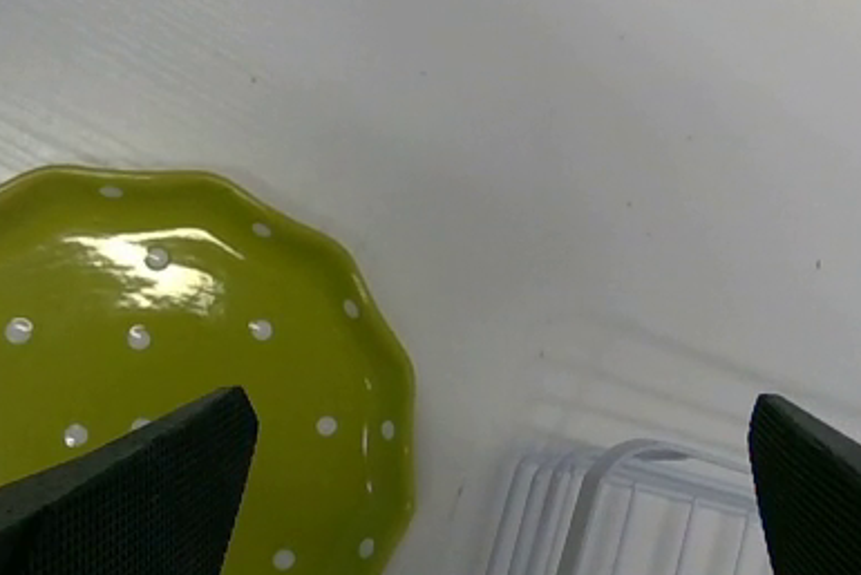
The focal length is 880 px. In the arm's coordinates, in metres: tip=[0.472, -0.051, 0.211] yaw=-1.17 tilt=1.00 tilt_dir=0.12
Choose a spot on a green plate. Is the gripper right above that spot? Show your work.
Green plate: at (39, 318)
Spot straight below the gripper: (315, 377)
Error right in the picture ≈ -0.090 m
Error up in the picture ≈ 0.020 m
Picture right, in the arm's axes = (cos(yaw), sin(yaw)) = (cos(-1.17), sin(-1.17)) = (0.390, -0.921)
Picture up, in the arm's axes = (-sin(yaw), cos(yaw)) = (0.921, 0.390)
Move = error right × picture right + error up × picture up = -0.090 × (0.390, -0.921) + 0.020 × (0.921, 0.390) = (-0.017, 0.091) m
Goal = tip + move = (0.472, -0.051) + (-0.017, 0.091) = (0.455, 0.040) m
Distance to move = √((-0.017)² + 0.091²) = 0.093 m
Lined up (within 0.02 m)? 0.093 ≥ 0.02, so no
